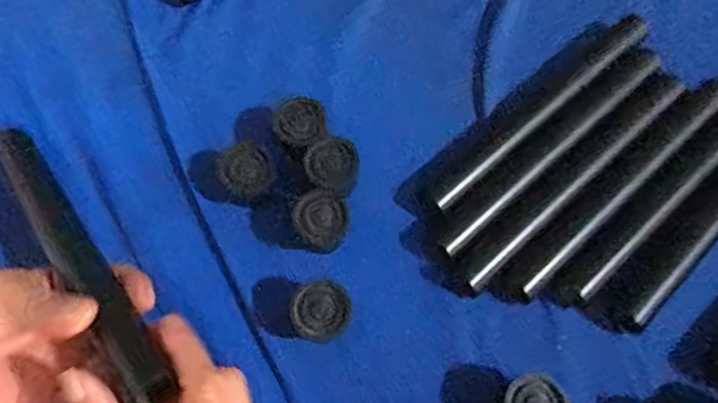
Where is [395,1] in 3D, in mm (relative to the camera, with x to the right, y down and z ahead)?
(28, -156, 454)

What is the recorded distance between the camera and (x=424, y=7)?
452mm

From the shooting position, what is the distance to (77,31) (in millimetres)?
432

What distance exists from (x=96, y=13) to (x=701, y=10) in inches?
18.14

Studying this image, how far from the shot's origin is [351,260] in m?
0.38

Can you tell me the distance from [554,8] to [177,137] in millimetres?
301

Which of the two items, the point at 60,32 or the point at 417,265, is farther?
the point at 60,32

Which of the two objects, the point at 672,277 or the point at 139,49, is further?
the point at 139,49

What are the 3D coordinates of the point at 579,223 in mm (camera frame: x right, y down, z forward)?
(142, 14, 375)

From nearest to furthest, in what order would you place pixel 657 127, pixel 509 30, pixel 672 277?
1. pixel 672 277
2. pixel 657 127
3. pixel 509 30

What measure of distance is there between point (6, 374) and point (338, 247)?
19.8 centimetres

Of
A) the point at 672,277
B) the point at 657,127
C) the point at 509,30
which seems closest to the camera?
the point at 672,277

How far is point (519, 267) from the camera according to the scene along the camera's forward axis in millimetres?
367

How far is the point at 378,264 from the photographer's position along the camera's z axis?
375mm

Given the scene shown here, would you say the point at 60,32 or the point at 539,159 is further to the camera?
the point at 60,32

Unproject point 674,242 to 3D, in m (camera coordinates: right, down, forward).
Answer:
(0.203, 0.027, 0.374)

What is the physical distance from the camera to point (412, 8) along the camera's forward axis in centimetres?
45.2

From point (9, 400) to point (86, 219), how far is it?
0.12 metres

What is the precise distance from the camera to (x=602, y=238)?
372 mm

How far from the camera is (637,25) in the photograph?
0.43 metres

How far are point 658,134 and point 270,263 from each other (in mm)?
278

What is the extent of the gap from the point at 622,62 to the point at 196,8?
31.8 centimetres

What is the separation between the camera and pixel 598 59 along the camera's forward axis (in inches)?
16.64
